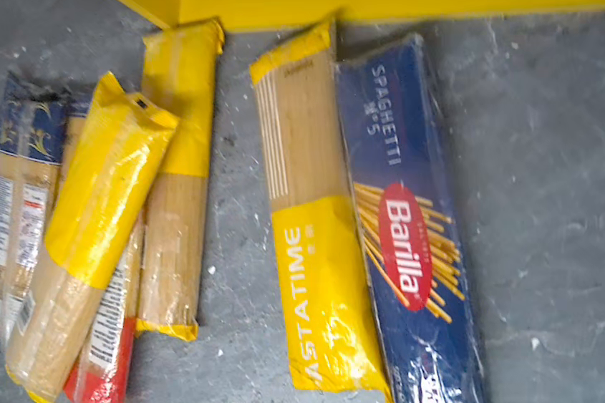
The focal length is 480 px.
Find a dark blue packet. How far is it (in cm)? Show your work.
Position in the image: (388, 112)
Edges: (365, 255), (460, 237)
Apparent size = √((460 - 365)² + (255 - 237)²) = 97 px
Physical size ≈ 6.4 cm
Depth = focal length · physical size / apparent size = 480 · 6.4 / 97 = 31.7 cm
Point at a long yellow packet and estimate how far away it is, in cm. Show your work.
Position in the image: (130, 129)
Edges: (33, 393), (140, 95)
Apparent size = √((140 - 33)² + (393 - 95)²) = 317 px
Physical size ≈ 28.8 cm
Depth = focal length · physical size / apparent size = 480 · 28.8 / 317 = 43.6 cm
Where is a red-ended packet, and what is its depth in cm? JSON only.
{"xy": [97, 386], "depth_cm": 45.5}
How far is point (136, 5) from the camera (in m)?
0.41
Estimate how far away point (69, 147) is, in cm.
49.0
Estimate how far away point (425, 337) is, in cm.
32.7
